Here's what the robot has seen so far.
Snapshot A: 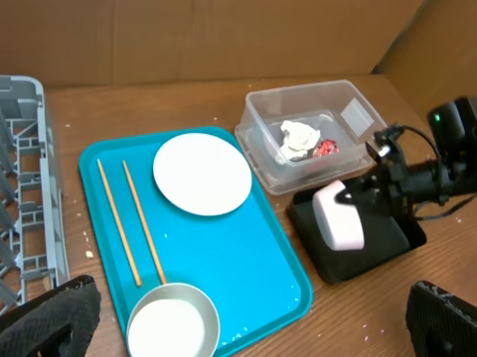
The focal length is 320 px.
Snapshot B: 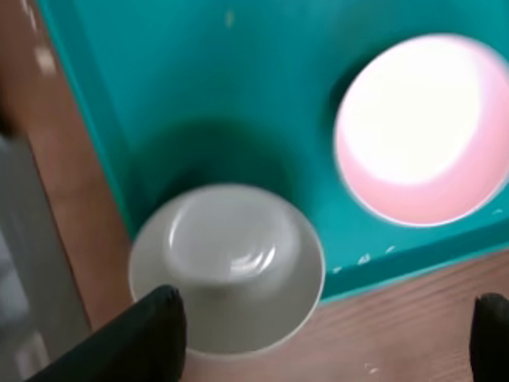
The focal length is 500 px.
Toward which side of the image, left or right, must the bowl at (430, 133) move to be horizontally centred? left
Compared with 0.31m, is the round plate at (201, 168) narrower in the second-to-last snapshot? Yep
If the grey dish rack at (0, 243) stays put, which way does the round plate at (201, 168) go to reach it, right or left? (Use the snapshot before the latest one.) left
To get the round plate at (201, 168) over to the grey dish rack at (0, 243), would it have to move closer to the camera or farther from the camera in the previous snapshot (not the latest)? closer
